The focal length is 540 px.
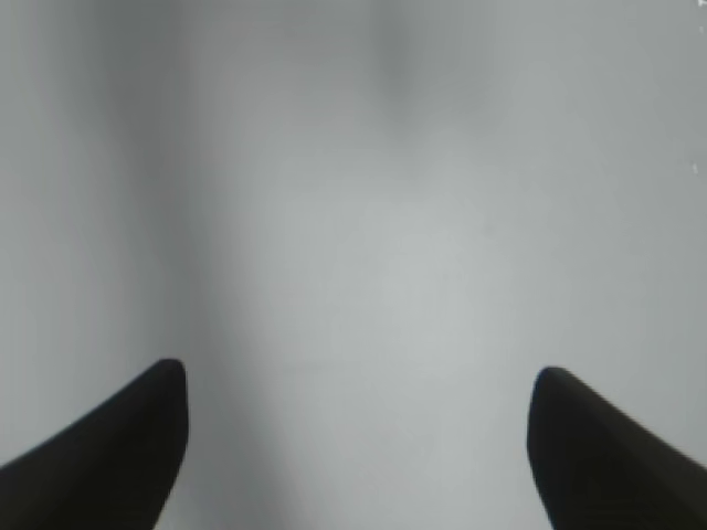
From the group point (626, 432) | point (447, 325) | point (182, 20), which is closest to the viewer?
point (626, 432)

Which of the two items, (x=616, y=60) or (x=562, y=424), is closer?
(x=562, y=424)

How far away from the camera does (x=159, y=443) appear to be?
0.341 feet

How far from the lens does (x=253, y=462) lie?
0.939 feet

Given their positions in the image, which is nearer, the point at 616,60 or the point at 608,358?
the point at 616,60

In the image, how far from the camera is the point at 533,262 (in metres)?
0.258

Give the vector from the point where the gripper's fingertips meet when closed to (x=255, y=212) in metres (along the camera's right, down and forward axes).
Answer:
(-0.047, -0.047, 0.130)

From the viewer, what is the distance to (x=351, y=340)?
10.55 inches

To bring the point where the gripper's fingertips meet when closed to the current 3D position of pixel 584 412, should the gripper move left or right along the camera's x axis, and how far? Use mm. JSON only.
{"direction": "right", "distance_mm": 39}

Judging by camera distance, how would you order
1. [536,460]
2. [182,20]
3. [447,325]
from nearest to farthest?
[536,460] < [182,20] < [447,325]

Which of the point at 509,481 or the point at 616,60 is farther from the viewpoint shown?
the point at 509,481

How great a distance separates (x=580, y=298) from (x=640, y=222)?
0.044 metres

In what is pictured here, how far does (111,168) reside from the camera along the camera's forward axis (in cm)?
24.4

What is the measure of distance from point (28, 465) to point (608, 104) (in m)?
0.243

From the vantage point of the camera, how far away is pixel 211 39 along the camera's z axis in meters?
0.230

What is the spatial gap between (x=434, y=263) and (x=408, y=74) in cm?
8.7

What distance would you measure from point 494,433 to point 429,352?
2.27 inches

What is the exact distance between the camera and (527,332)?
0.877 feet

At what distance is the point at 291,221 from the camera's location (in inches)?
9.90

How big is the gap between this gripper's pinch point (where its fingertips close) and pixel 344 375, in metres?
0.156

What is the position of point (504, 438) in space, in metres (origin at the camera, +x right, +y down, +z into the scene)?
(0.078, 0.100, 0.284)

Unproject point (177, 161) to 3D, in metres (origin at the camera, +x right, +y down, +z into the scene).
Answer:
(-0.079, -0.038, 0.244)

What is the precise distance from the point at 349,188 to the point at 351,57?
0.184ft

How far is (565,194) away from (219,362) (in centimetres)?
18.4

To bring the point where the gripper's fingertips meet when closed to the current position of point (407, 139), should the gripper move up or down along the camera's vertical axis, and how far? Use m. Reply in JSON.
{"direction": "up", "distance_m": 0.079}

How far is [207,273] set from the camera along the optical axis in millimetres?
258

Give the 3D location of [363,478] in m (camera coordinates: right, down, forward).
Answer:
(0.006, 0.123, 0.290)
